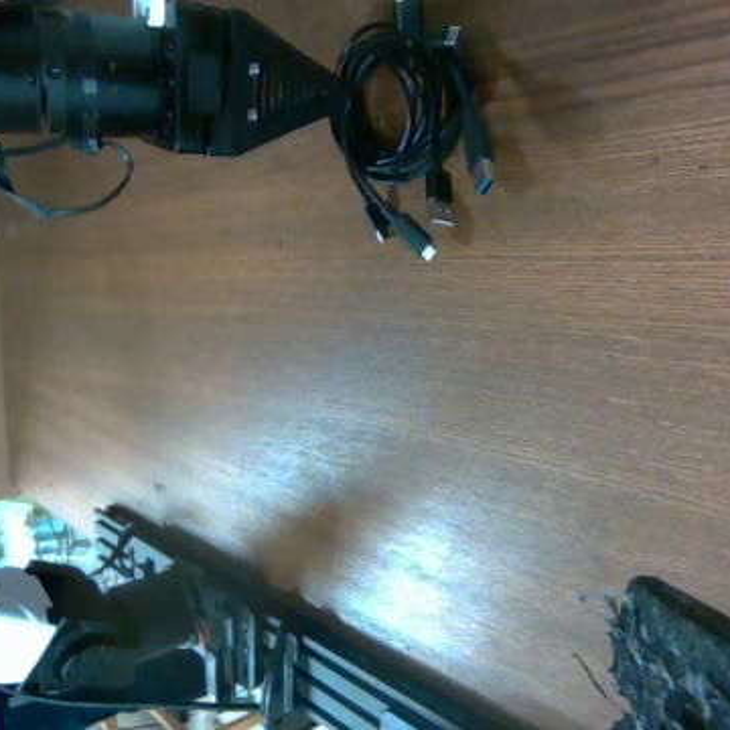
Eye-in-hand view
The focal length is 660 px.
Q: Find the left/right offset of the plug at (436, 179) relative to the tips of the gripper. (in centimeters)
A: right 6.9 cm
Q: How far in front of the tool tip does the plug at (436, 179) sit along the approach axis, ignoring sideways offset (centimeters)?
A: 29.5 cm
